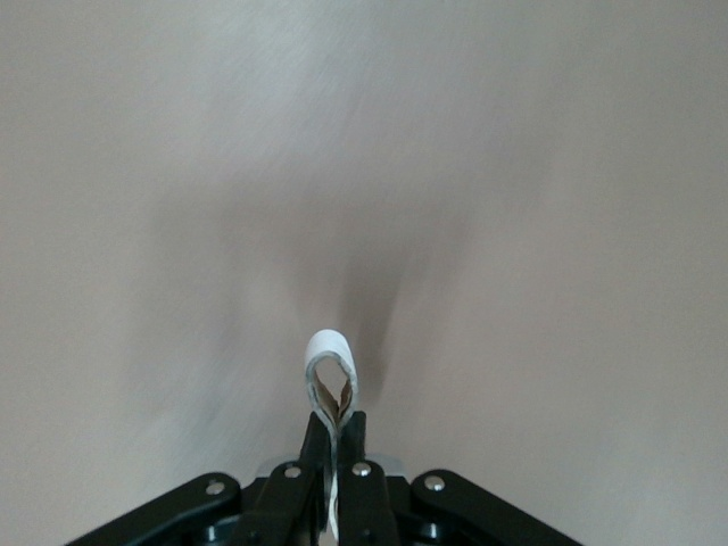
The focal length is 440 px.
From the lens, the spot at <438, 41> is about 0.17 metres away.
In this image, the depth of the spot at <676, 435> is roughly 0.22 metres.
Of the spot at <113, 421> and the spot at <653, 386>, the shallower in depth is the spot at <113, 421>.
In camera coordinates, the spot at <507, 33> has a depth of 0.17 metres.
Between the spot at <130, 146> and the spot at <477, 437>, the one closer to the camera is the spot at <130, 146>.
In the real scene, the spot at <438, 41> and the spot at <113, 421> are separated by 0.20 metres, point to point.
